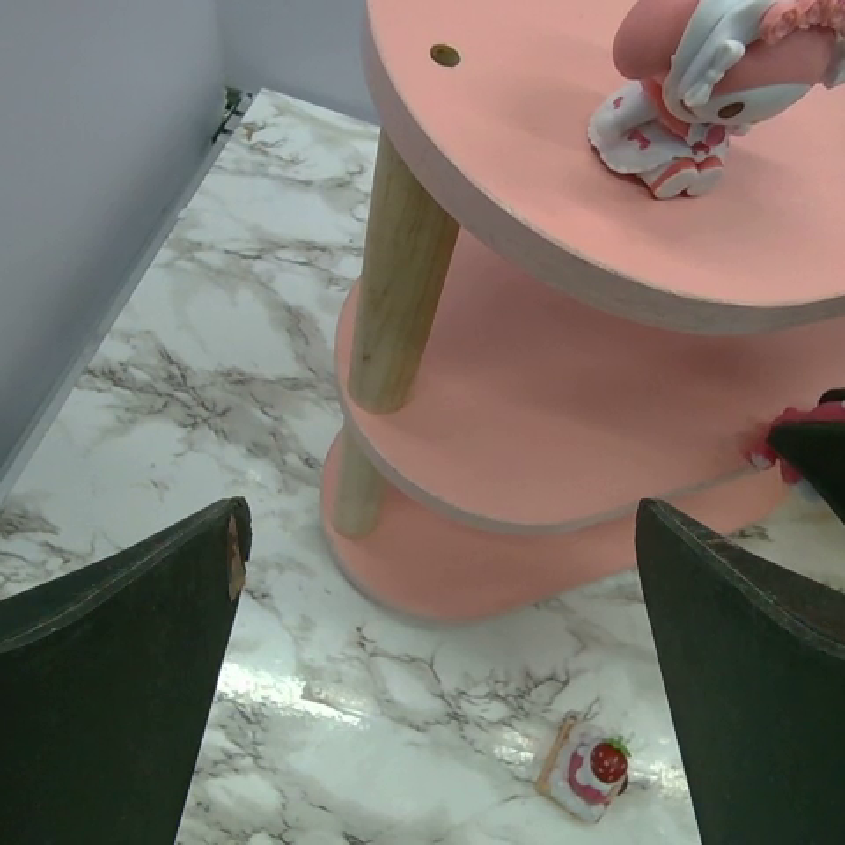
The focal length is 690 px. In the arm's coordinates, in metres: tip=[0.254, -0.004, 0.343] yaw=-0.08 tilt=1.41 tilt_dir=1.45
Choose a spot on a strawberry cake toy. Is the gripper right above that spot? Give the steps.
Strawberry cake toy: pixel (585, 771)
Going straight down, the gripper lands at: (338, 722)
Gap right in the picture: about 0.141 m
Gap up in the picture: about -0.030 m
Picture right, in the arm's axes = (cos(yaw), sin(yaw)) = (cos(-0.08), sin(-0.08)) = (0.997, -0.080)
Picture up, in the arm's axes = (-sin(yaw), cos(yaw)) = (0.080, 0.997)
Move = gap right * picture right + gap up * picture up = 0.141 * (0.997, -0.080) + (-0.030) * (0.080, 0.997) = (0.138, -0.041) m
Goal = tip + move = (0.254, -0.004) + (0.138, -0.041) = (0.392, -0.045) m
Distance to move = sqrt(0.138^2 + (-0.041)^2) = 0.144 m
Lined up (within 0.02 m)? 0.144 >= 0.02, so no
